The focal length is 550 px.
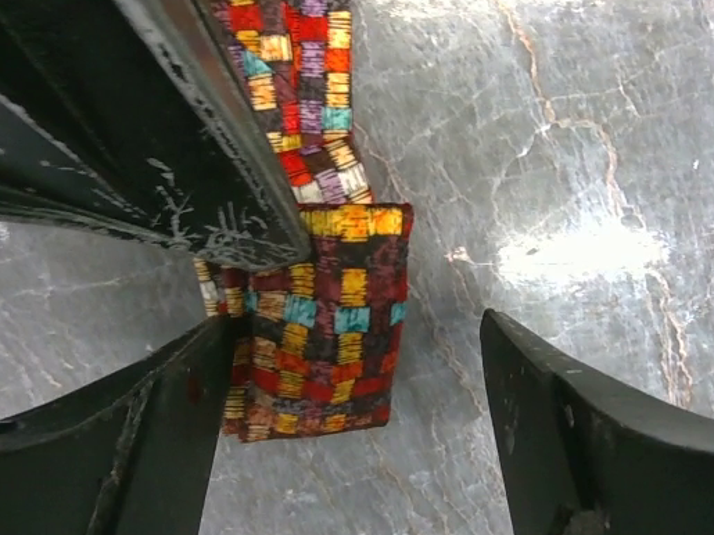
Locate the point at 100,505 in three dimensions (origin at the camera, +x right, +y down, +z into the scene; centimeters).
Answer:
(-3.5, 3.3, 7.5)

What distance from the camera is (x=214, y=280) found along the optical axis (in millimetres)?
151

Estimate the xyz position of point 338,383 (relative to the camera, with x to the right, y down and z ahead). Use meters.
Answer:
(-0.004, 0.027, 0.129)

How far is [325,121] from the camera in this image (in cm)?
14.0

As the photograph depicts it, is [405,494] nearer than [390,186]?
No

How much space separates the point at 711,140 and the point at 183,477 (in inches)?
6.06

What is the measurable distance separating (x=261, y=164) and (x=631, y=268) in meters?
0.113

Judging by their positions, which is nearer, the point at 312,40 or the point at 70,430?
the point at 70,430

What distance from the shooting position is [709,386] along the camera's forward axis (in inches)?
6.37

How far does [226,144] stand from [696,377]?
15.3 cm

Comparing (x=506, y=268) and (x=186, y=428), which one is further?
(x=506, y=268)

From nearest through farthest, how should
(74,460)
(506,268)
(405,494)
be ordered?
(74,460)
(506,268)
(405,494)

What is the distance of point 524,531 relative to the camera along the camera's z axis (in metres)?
0.113

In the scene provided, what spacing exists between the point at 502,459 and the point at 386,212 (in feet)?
0.216

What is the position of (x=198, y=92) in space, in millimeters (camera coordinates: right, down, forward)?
(-22, -24, 75)

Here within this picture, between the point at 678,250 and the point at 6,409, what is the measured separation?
0.686 ft

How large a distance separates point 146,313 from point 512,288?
10.8cm

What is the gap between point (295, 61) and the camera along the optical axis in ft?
0.445

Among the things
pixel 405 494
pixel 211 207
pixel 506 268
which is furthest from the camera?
pixel 405 494

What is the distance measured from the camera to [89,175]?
87 mm

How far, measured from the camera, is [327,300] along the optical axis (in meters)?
0.119

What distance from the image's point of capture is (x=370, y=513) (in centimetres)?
17.8

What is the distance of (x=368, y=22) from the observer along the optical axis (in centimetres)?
13.8
